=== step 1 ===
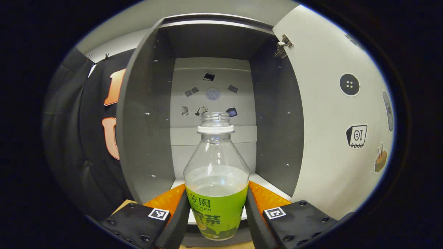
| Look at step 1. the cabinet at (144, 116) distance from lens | 21.4cm |
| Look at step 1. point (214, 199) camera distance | 7.9cm |
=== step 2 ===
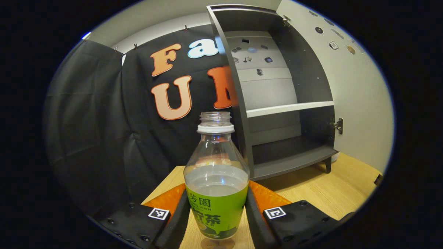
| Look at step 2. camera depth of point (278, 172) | 29.1cm |
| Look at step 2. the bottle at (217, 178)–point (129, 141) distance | 86.0cm |
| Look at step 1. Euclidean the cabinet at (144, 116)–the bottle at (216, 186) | 22.3cm |
